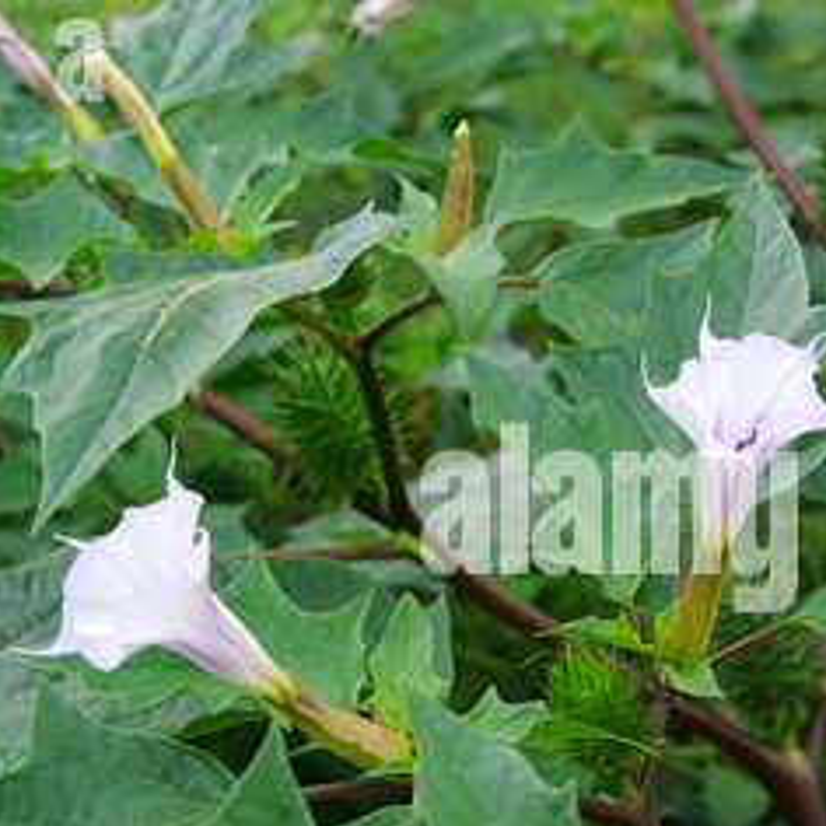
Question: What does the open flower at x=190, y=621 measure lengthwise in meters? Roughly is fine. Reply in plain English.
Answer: I'd say 0.08 m.

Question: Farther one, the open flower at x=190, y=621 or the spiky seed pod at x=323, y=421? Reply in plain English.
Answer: The spiky seed pod is more distant.

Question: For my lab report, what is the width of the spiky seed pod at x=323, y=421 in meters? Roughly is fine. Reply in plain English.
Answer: Looks like 0.03 m.

